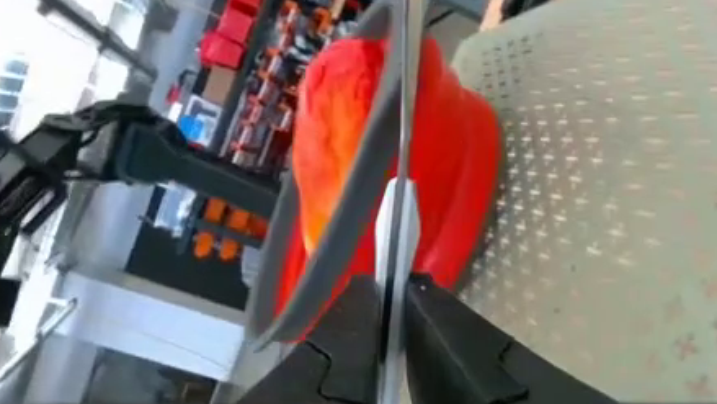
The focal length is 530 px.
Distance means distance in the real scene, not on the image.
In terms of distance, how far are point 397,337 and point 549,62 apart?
0.649ft

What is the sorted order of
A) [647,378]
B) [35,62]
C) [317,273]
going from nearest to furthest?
[647,378]
[317,273]
[35,62]

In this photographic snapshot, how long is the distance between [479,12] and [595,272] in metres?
2.561

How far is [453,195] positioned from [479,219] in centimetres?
1.7

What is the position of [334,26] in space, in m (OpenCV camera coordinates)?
(-0.104, -0.718, 2.162)

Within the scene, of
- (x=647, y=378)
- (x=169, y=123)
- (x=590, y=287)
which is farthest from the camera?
(x=169, y=123)

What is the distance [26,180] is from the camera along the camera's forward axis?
26.0cm

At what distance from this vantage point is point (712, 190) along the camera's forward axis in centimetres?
14.4

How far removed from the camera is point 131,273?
14.909 feet

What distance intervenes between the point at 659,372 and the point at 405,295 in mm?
86

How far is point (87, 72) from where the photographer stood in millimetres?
3941

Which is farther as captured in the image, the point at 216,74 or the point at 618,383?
the point at 216,74

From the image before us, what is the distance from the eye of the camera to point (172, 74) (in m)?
4.685

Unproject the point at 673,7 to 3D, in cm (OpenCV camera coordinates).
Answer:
(10.8, -6.7, 18.4)

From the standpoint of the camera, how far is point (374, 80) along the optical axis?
0.239 m

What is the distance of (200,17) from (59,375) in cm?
347.8

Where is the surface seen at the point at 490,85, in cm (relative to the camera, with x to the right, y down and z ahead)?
(7.6, -6.7, 30.8)

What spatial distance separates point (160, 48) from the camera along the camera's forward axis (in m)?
4.627

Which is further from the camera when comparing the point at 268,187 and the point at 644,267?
the point at 268,187

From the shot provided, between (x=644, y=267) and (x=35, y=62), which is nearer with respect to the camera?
(x=644, y=267)

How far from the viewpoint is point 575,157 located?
0.683 ft

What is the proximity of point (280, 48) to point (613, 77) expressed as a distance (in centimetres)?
202.4

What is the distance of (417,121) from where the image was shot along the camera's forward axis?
0.214m
